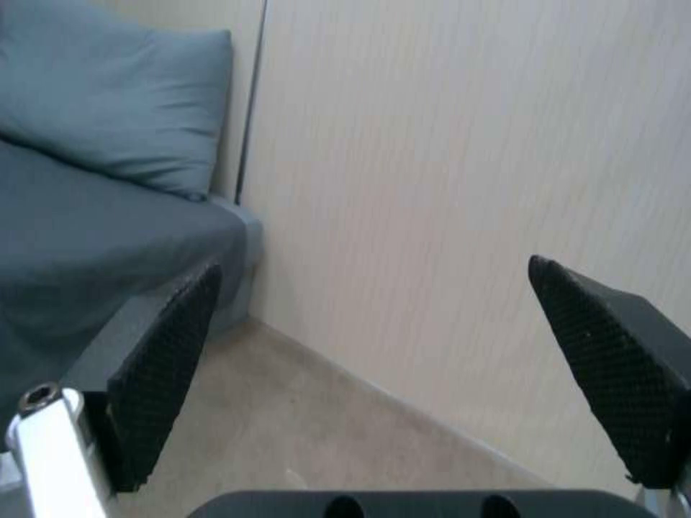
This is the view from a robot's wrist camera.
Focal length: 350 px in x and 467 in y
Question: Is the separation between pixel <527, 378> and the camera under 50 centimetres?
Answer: nope

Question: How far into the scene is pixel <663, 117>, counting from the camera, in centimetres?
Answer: roughly 75.9 centimetres

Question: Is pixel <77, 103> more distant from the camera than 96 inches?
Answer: nope

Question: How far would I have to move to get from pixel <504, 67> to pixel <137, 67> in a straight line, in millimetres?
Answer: roughly 1036 millimetres

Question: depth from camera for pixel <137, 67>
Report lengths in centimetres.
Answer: roughly 104.9 centimetres

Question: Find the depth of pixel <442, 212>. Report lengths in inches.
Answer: roughly 38.0 inches

